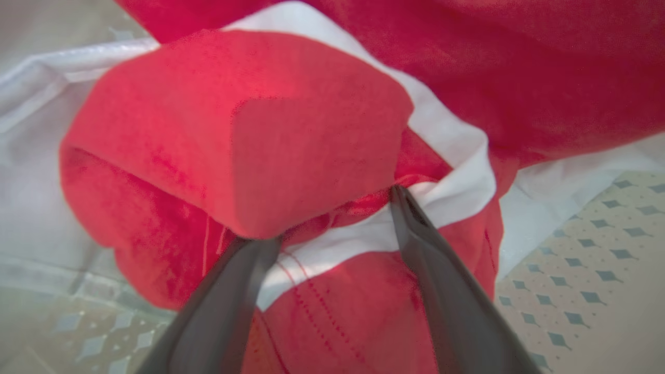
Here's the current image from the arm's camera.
Depth to pixel (607,308), please. [mm] Return JSON.
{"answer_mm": 110}
Along the viewing direction, how far away is pixel (590,182), in mm? Return JSON.
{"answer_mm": 143}
how far apart pixel (604,205) and pixel (572,204)
[mm] Return JSON.
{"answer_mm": 15}
Checking: how far is pixel (581,197) from my camera right now, in mm? Return JSON.
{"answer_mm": 147}
I want to know how far pixel (604,205) is from the camera. [mm] Return JSON.
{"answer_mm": 138}
